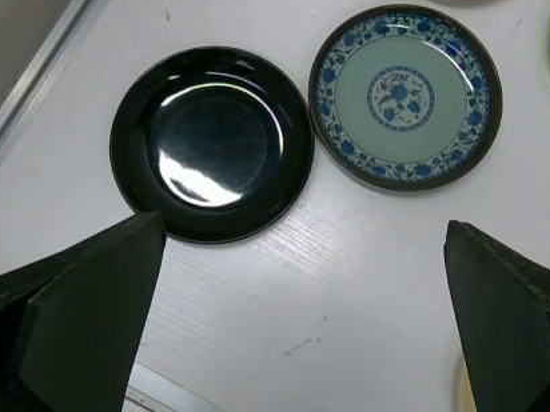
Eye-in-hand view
Q: Ranking the spot at [491, 290] and the spot at [517, 3] by distance from the camera, which comes out farther?
Options: the spot at [517, 3] | the spot at [491, 290]
A: the spot at [517, 3]
Q: How far is the spot at [94, 95] located from the spot at [517, 3]?
Options: 246 mm | 352 mm | 505 mm
A: 352 mm
Q: Can you measure the spot at [16, 203] to the spot at [227, 391]?
Options: 381 mm | 208 mm | 113 mm
A: 208 mm
Q: What depth would a depth sensor at the camera report for the spot at [227, 391]?
Options: 774 mm | 384 mm
A: 384 mm
Q: Quick one: depth of the spot at [94, 95]?
Options: 414 mm | 283 mm
A: 414 mm
